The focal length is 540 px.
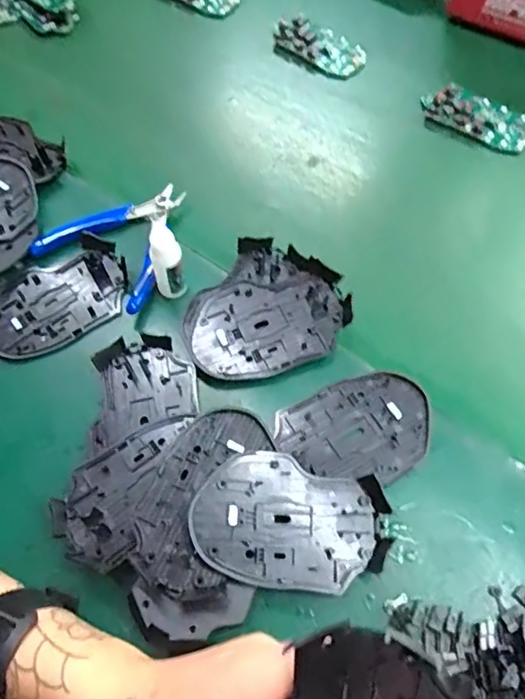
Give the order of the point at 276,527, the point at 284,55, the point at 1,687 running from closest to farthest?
the point at 1,687 < the point at 276,527 < the point at 284,55

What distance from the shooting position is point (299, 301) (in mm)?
400

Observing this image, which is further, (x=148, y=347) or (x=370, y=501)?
(x=148, y=347)

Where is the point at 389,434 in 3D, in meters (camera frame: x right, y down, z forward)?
(0.083, 0.058, 0.362)

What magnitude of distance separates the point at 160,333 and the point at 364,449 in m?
0.165

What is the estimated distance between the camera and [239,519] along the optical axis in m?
0.307

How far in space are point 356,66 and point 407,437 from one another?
38.5 cm

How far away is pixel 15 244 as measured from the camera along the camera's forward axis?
1.411 ft

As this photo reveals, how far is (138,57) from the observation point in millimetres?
660

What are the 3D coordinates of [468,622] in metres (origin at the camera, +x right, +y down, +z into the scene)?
(0.119, 0.158, 0.308)

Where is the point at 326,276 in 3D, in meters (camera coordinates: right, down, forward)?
(0.046, -0.051, 0.409)

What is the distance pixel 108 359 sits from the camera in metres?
0.384

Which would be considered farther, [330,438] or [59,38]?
[59,38]

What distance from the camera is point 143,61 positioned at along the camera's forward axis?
0.666 metres

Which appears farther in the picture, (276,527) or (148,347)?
(148,347)

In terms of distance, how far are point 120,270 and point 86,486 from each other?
175 millimetres

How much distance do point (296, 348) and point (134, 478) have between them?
0.143 meters

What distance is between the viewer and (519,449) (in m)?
0.362

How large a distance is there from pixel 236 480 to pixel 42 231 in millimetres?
270

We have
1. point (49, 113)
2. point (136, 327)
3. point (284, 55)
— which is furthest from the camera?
point (49, 113)

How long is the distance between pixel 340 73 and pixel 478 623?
493mm

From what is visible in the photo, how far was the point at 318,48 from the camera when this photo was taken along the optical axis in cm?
56.9

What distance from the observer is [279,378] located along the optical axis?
1.244ft
